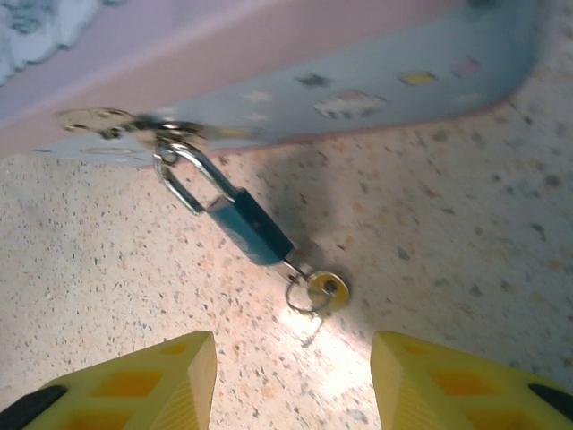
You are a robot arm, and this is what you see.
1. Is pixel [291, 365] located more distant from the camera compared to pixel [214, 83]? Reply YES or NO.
YES
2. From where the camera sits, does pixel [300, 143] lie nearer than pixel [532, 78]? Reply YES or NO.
NO
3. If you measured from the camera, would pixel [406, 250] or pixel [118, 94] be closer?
pixel [118, 94]
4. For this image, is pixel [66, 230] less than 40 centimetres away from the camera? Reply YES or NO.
YES
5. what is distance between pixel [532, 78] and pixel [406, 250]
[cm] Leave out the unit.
5.4
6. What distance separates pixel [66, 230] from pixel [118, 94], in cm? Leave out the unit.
19.6
